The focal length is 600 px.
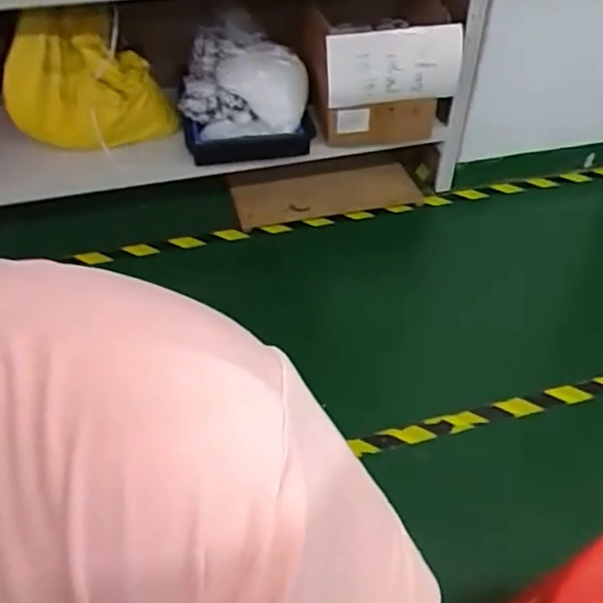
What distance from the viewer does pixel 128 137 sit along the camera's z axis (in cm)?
164.5

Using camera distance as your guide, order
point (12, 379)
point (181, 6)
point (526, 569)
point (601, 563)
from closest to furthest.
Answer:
point (12, 379), point (601, 563), point (526, 569), point (181, 6)

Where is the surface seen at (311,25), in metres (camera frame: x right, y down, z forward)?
(0.026, -0.702, 1.531)

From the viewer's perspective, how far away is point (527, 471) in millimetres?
1298

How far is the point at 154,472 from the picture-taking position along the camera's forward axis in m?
0.173

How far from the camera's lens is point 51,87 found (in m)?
1.562

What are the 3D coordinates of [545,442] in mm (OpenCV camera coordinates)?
(544, 316, 1320)

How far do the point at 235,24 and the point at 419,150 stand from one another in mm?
695

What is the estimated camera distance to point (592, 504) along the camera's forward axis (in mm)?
1226

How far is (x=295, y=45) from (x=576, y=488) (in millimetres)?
1306

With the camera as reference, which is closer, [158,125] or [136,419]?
[136,419]

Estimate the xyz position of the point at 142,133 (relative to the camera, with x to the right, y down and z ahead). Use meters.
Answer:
(-0.441, -0.466, 1.670)

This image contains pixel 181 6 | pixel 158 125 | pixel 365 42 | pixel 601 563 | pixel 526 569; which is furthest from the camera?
pixel 181 6

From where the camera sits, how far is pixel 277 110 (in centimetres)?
163.2

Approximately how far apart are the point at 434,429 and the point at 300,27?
3.578ft

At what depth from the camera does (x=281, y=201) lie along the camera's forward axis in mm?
1883

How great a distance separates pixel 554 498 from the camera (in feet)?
4.136

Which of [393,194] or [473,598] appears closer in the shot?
[473,598]

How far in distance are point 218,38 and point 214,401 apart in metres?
1.804

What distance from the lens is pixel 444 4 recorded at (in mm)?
1591

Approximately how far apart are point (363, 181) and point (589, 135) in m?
1.225

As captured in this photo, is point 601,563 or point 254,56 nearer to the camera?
point 601,563

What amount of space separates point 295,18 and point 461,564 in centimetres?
139.2
